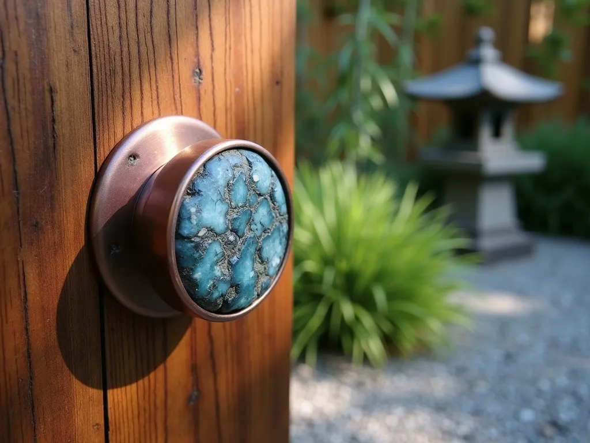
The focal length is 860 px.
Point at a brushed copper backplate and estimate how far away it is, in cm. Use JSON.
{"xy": [124, 201], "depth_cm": 29.6}
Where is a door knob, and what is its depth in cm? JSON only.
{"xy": [189, 222], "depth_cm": 28.2}
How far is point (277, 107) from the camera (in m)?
0.362
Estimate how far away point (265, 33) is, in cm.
34.8
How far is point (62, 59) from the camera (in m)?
0.278
